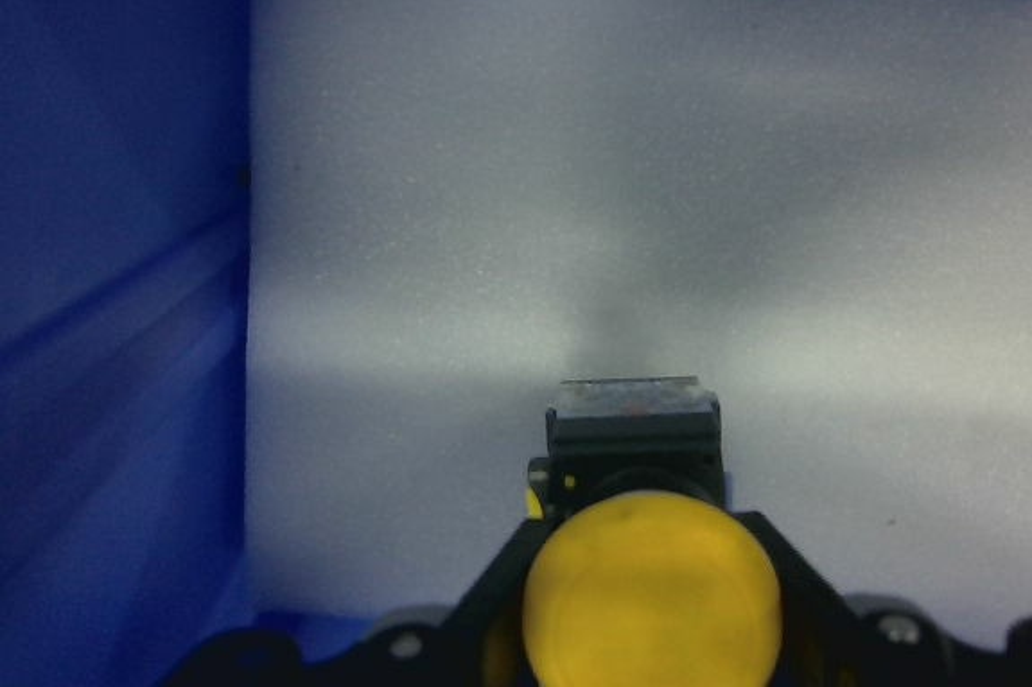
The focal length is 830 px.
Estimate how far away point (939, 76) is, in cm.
18.9
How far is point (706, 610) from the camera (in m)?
0.114
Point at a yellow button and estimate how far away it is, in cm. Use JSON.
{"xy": [652, 589], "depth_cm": 11.5}
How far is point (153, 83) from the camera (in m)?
0.143
